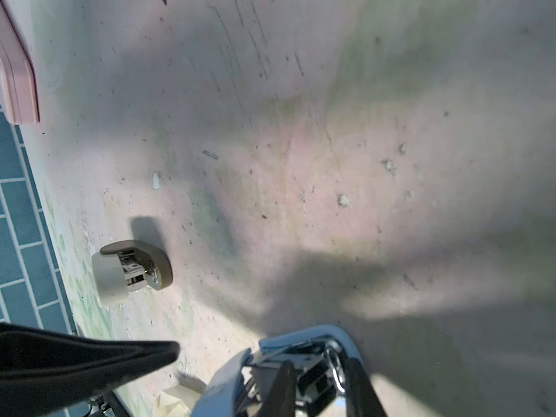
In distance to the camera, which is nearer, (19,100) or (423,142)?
(423,142)

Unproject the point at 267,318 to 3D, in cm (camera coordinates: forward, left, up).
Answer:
(13.6, 0.4, -5.0)

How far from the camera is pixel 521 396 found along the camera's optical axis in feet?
0.201

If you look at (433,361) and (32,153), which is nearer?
(433,361)

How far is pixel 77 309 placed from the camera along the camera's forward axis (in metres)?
0.586

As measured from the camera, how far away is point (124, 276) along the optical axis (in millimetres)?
195

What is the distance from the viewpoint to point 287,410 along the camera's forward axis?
0.073 metres

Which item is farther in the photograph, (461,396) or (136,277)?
(136,277)

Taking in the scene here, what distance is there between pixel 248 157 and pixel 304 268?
0.050 metres

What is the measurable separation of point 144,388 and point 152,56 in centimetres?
33.2

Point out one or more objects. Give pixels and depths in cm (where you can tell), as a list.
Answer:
- staples (209, 154): 14.5 cm
- stapler (214, 402)
- tabletop (449, 136): 6.4 cm

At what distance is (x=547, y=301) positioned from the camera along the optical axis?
0.055 m

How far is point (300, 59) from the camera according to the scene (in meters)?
0.093

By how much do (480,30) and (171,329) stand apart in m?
0.254

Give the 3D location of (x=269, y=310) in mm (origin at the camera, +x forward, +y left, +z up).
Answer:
(133, 3, -45)

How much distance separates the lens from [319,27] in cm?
8.6

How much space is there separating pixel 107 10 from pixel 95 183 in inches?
6.31

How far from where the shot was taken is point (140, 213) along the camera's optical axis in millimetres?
231
